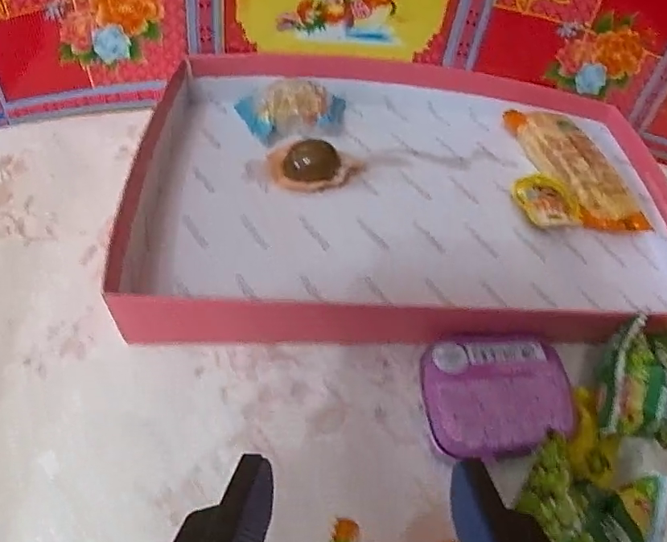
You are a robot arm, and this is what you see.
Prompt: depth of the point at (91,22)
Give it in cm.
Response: I'd estimate 23.1 cm.

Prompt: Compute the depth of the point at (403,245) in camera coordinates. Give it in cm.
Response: Estimated at 22.3 cm.

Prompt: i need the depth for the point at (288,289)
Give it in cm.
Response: Around 20.2 cm.

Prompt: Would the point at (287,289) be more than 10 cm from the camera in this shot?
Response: yep

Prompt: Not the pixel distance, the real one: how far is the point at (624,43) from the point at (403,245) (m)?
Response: They're about 0.209 m apart.

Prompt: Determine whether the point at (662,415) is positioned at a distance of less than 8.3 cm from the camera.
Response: nope

